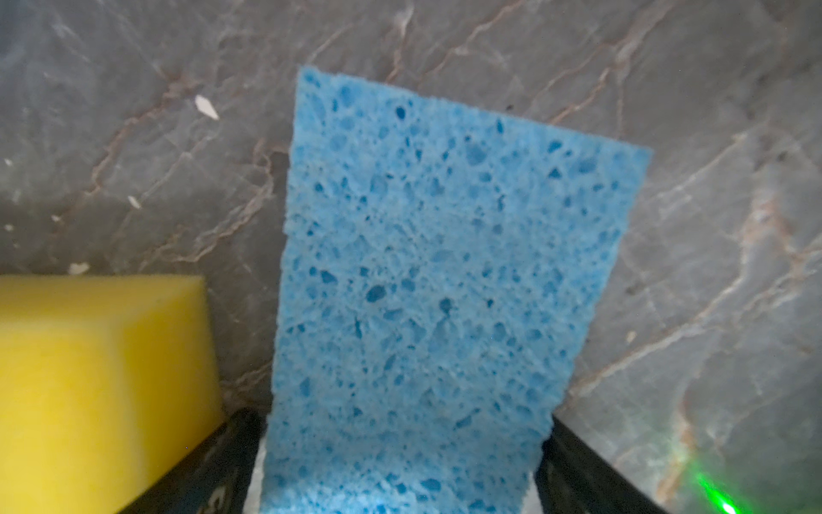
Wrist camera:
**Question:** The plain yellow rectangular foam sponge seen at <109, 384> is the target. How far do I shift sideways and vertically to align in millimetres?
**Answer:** left: 58 millimeters, up: 38 millimeters

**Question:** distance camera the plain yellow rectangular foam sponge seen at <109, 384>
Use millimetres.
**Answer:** 60 millimeters

